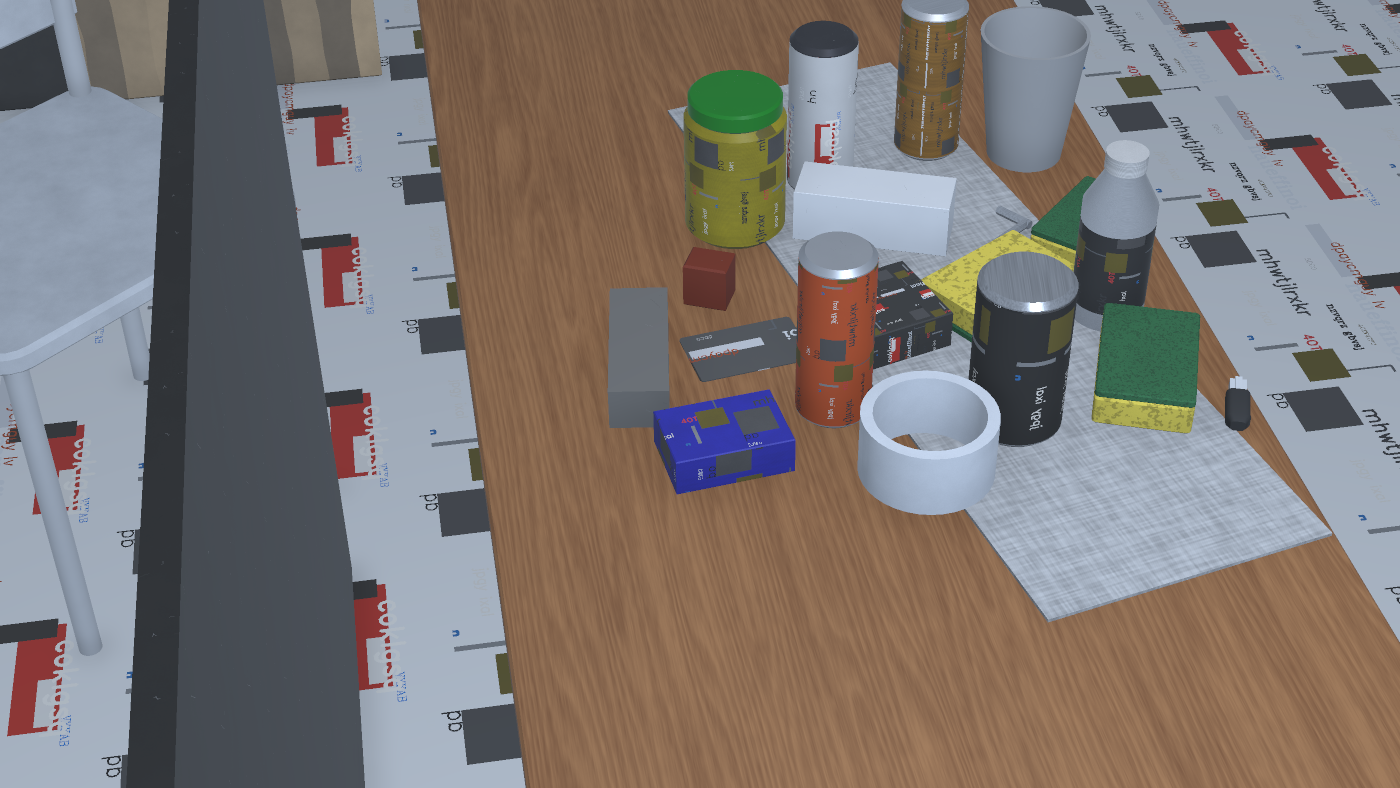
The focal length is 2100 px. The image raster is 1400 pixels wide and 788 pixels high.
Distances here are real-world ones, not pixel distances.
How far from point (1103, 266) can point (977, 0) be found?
1.680 ft

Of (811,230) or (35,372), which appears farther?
(35,372)

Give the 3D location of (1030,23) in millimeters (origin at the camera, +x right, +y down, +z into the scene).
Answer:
(267, -300, 1700)

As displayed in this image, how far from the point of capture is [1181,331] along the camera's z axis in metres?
1.49

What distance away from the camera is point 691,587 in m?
1.33

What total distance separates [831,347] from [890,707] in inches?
10.57

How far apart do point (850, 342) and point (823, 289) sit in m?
0.05

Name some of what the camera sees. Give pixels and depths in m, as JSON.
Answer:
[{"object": "can", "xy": [835, 327], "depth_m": 1.397}, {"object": "block", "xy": [637, 356], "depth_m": 1.470}]

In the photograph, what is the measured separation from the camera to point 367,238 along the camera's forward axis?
323.1 centimetres

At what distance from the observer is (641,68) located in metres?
1.84

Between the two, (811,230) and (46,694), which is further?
(46,694)

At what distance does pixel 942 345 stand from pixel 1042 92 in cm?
25.8

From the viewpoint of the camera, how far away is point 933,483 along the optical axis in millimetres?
1366

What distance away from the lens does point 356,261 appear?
3.18 m

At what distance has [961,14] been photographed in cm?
164.0

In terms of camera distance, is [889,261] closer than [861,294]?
No

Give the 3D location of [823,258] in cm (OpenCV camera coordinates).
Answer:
(8.1, -8.9, 138.4)

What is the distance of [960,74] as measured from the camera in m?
1.68
